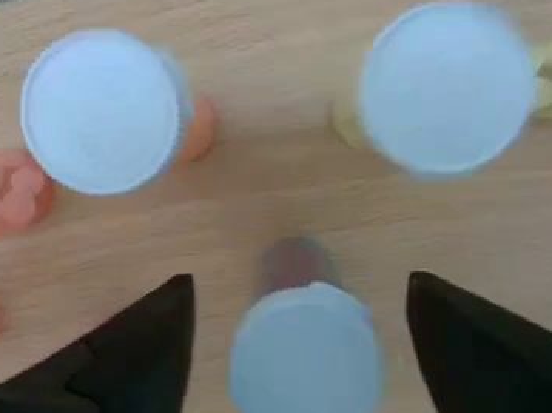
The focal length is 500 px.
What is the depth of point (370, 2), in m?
0.13
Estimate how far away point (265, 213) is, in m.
0.14
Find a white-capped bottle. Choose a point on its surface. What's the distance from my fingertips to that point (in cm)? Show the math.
Where the fingertips would meet: pixel (300, 297), depth: about 11.0 cm
White-capped bottle: pixel (306, 359), depth: about 8.3 cm
Forward = object depth - fingertip depth = 8.3 - 11.0 = -2.7 cm
Right of the fingertips: about -0.2 cm
Down from the fingertips: about 0.6 cm
Straight-line distance = sqrt(forward^2 + right^2 + down^2) = sqrt((-2.7)^2 + (-0.2)^2 + 0.6^2) = 2.8 cm
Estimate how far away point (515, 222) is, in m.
0.14
